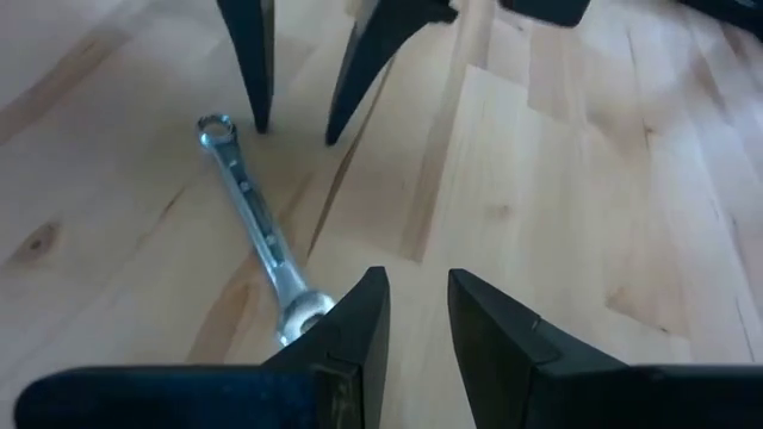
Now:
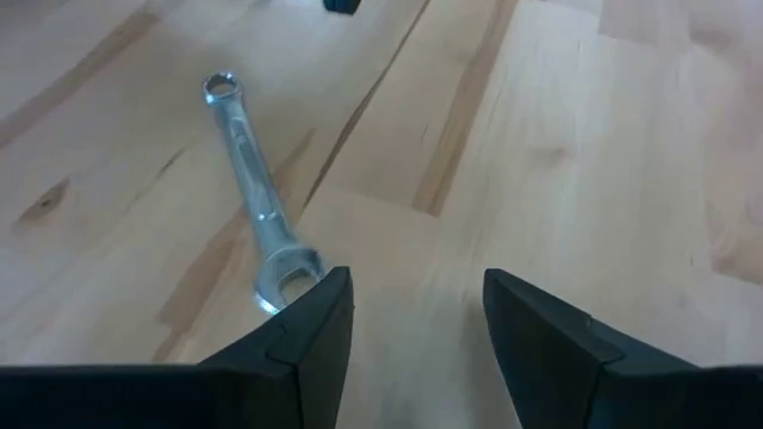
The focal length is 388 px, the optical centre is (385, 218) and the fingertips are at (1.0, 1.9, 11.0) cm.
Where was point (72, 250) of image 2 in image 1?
[79, 296]
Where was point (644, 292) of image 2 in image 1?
[565, 323]
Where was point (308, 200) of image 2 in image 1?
[311, 247]
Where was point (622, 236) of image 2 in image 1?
[550, 280]
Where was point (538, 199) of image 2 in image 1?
[493, 249]
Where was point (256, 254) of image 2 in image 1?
[273, 299]
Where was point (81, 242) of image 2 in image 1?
[88, 287]
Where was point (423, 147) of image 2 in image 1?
[403, 199]
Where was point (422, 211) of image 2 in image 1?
[407, 258]
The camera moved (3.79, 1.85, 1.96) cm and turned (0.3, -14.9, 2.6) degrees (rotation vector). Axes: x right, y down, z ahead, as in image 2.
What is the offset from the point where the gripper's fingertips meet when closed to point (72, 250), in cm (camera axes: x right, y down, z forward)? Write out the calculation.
Match in image 1: (79, 296)
Lens distortion: small
Without the rotation = (79, 296) rotated by (-0.3, 14.9, -2.6) degrees = (220, 296)
Parallax in x = 220 - 72 = 148 px
Pixels from centre = 220 - 385 = -165 px
Depth = (focal length * move right - pixels from centre * move ahead) / parallax = (388 * 3.79 - (-165) * 1.96) / 148 = (1470.52 - (-323.4)) / 148 = 1793.92 / 148 = 12.1 cm
Right of the camera = (x - centre x) * depth / focal length = (72 - 385) * 12.1 / 388 = -9.8 cm
Down from the camera = (y - centre y) * depth / focal length = (250 - 218) * 12.1 / 388 = 1.0 cm
Offset = (right, down, depth) - fingertips = (-9.8, 1.0, 12.1) - (1.0, 1.9, 11.0) = (-10.8, -0.9, 1.1) cm
If I closed now, would that point be between the fingertips? no
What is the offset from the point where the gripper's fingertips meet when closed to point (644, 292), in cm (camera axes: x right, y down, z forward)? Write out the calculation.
Match in image 1: (565, 323)
Lens distortion: small
Without the rotation = (565, 323) rotated by (-0.3, 14.9, -2.6) degrees = (715, 332)
Parallax in x = 715 - 644 = 71 px
Pixels from centre = 715 - 385 = 330 px
Depth = (focal length * move right - pixels from centre * move ahead) / parallax = (388 * 3.79 - 330 * 1.96) / 71 = (1470.52 - 646.8) / 71 = 823.72 / 71 = 11.6 cm
Right of the camera ~ 7.9 cm
Down from the camera ~ 2.3 cm
Offset = (right, down, depth) - fingertips = (7.9, 2.3, 11.6) - (1.0, 1.9, 11.0) = (6.9, 0.4, 0.6) cm
If I closed now, would that point be between the fingertips? no
